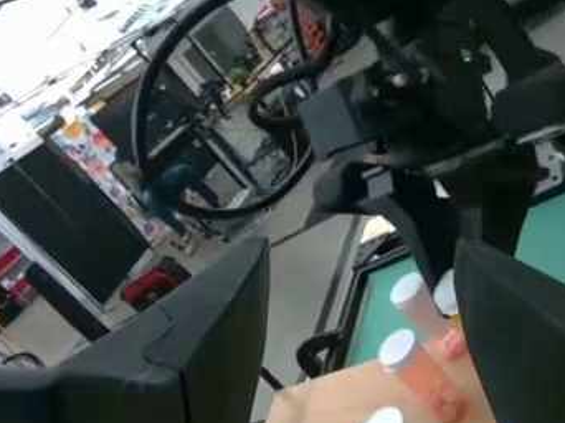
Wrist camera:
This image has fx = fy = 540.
Input: you're the gripper. is the small pink-capped medicine bottle seen at <403, 357> less than 40 centimeters from your fingertips? Write 1 for yes and 0 for no.
Output: 1
